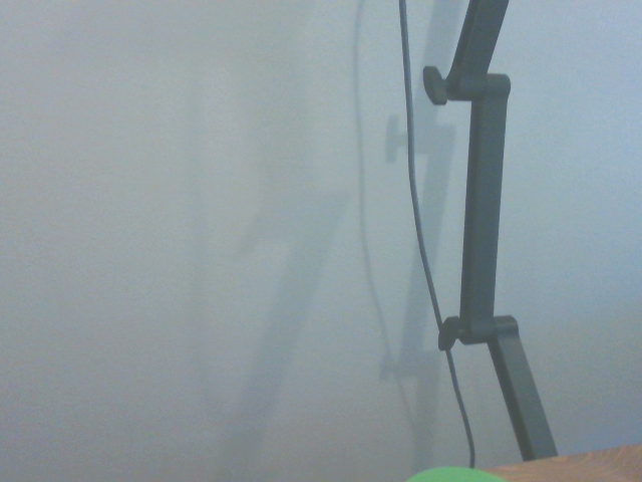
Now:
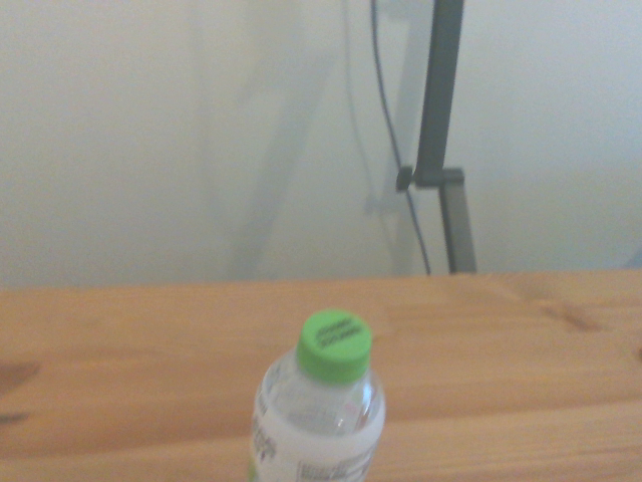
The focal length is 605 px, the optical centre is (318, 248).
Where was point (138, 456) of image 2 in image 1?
out of view
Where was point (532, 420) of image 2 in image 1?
out of view
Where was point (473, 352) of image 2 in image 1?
out of view
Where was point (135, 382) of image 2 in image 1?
out of view
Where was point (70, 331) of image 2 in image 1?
out of view
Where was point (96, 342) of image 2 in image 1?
out of view
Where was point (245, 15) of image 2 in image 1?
[250, 154]
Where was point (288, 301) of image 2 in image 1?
out of view
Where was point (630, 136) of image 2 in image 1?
out of view
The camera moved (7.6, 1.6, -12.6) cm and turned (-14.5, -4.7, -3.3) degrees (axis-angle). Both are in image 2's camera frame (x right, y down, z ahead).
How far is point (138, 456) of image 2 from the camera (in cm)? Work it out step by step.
In image 1: out of view, so can't triangulate
Estimated depth ≈ 40.0 cm
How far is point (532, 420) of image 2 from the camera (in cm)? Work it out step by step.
In image 1: out of view, so can't triangulate
Estimated depth ≈ 47.3 cm
